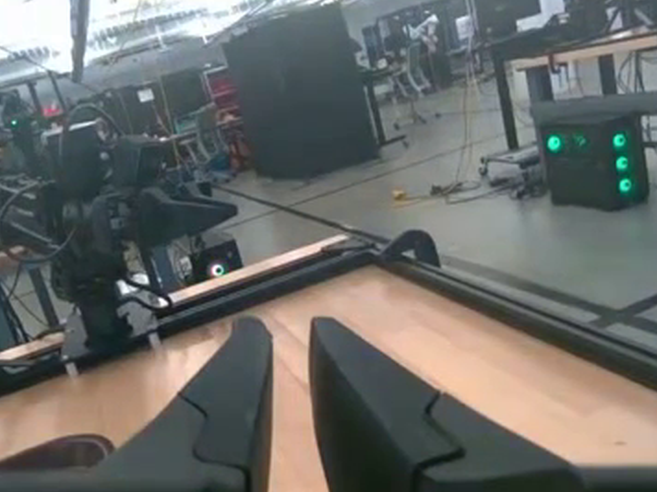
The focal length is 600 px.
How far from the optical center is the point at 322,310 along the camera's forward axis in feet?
2.372

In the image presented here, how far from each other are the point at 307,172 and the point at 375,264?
4572mm

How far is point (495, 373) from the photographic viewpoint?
0.506 meters

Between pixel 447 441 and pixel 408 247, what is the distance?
28.83 inches

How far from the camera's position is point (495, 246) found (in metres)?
3.283

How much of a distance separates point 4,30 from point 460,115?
12.259ft

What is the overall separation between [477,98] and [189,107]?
239.7 centimetres

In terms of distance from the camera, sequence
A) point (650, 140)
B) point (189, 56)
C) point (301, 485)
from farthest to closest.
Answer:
point (189, 56) → point (650, 140) → point (301, 485)

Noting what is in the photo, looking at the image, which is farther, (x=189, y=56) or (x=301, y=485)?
(x=189, y=56)

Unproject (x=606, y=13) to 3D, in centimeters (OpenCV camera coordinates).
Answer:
(139.0, -118.0, 324.9)

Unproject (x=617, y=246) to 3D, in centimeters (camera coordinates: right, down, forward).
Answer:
(129.6, 0.0, 291.8)

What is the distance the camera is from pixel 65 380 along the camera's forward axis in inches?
27.26

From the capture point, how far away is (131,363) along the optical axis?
2.289 feet

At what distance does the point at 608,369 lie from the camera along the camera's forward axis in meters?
0.475

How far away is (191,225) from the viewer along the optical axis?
0.598 m

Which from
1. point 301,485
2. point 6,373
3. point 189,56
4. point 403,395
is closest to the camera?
point 403,395

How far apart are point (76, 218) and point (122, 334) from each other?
0.567 feet

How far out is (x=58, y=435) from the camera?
0.559 meters

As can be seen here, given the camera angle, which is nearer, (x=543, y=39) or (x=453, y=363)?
(x=453, y=363)

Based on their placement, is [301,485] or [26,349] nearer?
[301,485]

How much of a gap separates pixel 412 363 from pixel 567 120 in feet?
10.490

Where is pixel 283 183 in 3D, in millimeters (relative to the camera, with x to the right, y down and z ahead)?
(-441, -592, 5642)

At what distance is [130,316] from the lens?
2.467 feet
